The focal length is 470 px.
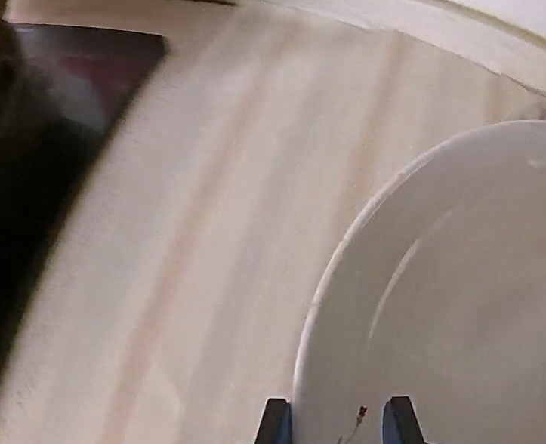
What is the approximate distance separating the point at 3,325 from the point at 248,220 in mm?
184

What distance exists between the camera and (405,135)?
34.0 cm

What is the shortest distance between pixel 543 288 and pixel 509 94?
0.868ft

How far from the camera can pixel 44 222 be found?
0.993ft

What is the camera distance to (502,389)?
0.150m

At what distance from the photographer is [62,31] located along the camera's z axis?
0.389 m

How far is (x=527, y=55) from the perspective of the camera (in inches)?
14.12

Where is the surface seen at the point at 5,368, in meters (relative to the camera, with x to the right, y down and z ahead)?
(-0.181, 0.088, 0.259)

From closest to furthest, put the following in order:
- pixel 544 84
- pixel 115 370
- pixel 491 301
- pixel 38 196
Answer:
pixel 491 301 → pixel 115 370 → pixel 38 196 → pixel 544 84

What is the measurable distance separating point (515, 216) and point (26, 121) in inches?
13.98

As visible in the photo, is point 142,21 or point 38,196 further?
point 142,21

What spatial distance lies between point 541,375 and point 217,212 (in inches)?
8.78

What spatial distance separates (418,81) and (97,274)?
291 millimetres

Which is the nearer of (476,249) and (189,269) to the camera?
(476,249)

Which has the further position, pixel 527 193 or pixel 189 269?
pixel 189 269

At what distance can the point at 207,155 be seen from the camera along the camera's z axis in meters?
0.331

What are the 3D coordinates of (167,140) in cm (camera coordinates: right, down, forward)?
(-7.9, -6.2, 33.7)

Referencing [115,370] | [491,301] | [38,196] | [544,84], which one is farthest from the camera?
[544,84]

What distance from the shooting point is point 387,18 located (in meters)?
0.385

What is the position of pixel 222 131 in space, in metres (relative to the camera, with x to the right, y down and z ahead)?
(-0.038, -0.067, 0.340)

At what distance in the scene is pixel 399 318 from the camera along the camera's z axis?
0.497 ft

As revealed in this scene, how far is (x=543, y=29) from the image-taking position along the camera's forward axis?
33.8 centimetres

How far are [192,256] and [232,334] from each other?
0.058 m
